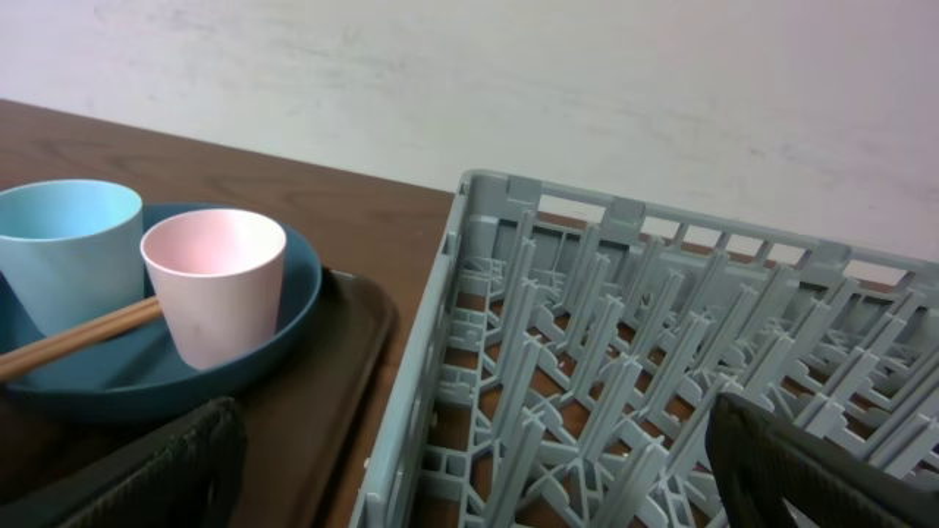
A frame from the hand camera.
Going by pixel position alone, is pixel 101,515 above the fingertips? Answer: no
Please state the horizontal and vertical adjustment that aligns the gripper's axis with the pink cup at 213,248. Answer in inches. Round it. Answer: 6 left; 2 down
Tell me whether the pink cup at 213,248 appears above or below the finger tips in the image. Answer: above
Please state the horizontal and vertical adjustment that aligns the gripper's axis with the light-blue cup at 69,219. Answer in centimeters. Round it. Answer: 25 left; 3 down
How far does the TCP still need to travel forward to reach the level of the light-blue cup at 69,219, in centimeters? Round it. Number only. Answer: 21
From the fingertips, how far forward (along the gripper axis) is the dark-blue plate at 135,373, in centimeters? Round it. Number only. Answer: 16
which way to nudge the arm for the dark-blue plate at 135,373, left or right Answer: left
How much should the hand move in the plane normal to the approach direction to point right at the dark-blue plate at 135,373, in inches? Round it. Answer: 8 left; 4 down
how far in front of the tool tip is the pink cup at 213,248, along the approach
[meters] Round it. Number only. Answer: 0.21
